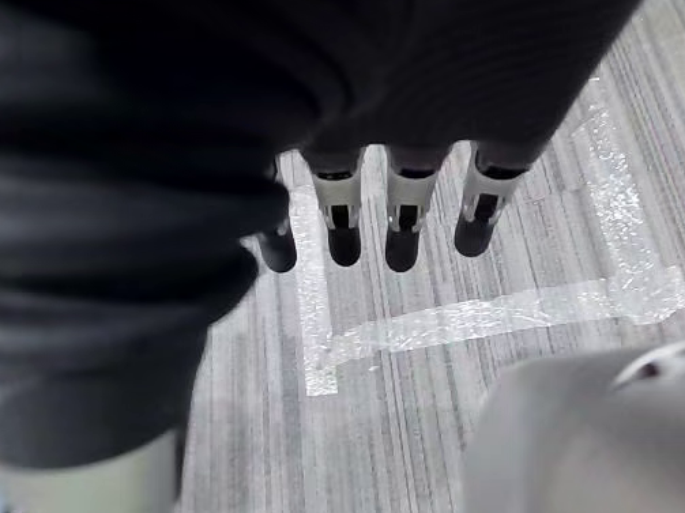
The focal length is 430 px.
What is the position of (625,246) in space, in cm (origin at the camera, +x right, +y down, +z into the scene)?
(38.5, -1.2, 58.1)

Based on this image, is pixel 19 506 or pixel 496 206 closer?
pixel 19 506

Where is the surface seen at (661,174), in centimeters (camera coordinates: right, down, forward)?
(43.2, -11.0, 58.6)

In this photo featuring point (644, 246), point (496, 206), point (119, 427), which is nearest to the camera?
point (119, 427)

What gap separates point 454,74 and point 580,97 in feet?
2.215

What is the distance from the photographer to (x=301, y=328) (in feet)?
2.196

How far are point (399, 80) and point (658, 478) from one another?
18.4 cm

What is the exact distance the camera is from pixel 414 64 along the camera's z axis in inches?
3.13

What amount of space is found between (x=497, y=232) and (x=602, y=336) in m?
0.201

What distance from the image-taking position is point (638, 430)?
0.617 feet

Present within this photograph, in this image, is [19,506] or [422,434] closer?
[19,506]

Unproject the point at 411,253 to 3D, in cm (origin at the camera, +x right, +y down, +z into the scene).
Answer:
(3.4, -0.1, 20.8)

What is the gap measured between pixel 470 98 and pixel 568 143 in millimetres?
634

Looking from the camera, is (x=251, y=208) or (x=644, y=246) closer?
(x=251, y=208)

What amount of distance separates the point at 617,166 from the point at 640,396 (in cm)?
50.4

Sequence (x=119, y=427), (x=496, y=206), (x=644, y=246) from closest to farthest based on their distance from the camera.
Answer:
(x=119, y=427)
(x=496, y=206)
(x=644, y=246)

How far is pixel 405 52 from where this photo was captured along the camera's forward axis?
0.246ft

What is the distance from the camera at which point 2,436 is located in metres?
0.057

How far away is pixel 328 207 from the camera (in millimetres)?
165

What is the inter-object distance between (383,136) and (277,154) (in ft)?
0.137

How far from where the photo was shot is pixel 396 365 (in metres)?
0.609

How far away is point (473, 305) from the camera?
618mm

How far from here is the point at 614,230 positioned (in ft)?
1.935
